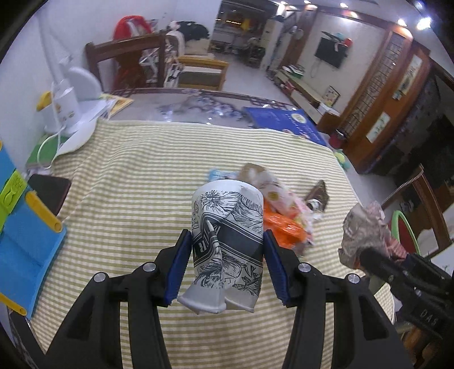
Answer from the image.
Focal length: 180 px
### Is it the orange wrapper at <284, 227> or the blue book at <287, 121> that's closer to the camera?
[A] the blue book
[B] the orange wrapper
B

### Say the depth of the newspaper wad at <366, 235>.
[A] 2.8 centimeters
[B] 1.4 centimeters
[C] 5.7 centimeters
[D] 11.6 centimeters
D

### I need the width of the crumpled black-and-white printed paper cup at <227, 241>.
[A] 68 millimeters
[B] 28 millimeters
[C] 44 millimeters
C

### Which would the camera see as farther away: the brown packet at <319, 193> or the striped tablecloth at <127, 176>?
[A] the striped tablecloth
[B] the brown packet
B

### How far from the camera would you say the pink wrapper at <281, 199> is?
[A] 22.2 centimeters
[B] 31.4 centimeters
A

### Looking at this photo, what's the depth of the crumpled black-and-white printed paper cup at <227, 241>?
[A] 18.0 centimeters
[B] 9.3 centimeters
B

